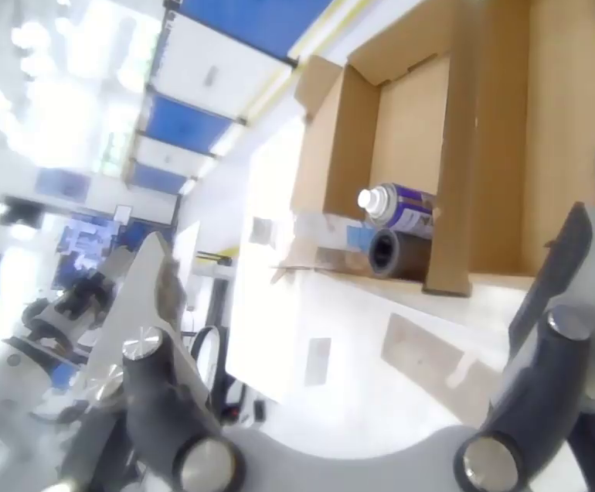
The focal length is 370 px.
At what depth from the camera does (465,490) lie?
0.055 m

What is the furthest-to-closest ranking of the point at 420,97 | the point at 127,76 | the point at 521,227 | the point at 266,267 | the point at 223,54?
the point at 127,76 > the point at 223,54 > the point at 266,267 > the point at 420,97 > the point at 521,227

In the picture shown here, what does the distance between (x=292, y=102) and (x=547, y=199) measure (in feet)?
10.707

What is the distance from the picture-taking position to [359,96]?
547 millimetres

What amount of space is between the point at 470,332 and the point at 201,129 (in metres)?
4.957

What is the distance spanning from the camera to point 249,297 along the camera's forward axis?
95.5cm

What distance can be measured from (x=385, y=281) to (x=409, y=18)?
0.307m

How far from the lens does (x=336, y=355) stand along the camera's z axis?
56.6 cm

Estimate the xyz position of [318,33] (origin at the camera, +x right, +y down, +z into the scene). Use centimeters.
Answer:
(16.0, -181.6, 307.0)

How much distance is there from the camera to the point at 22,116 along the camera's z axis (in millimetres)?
4890

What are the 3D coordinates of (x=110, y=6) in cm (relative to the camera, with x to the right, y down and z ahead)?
(-175.6, -223.0, 354.8)

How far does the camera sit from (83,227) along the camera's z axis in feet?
18.172

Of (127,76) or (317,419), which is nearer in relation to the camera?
(317,419)

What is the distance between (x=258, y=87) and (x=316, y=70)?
145.23 inches

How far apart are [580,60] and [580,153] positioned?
0.282 ft

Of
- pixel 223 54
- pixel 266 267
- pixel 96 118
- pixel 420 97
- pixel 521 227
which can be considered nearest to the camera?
pixel 521 227

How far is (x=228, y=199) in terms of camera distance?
4475 mm

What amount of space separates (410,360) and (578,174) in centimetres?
26.2

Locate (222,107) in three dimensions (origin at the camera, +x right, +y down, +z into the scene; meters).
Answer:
(-0.878, -1.611, 4.436)

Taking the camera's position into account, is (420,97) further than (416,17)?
Yes

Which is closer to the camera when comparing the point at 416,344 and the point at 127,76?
the point at 416,344

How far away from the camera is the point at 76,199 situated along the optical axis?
5524 millimetres

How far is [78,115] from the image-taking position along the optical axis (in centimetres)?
488.0
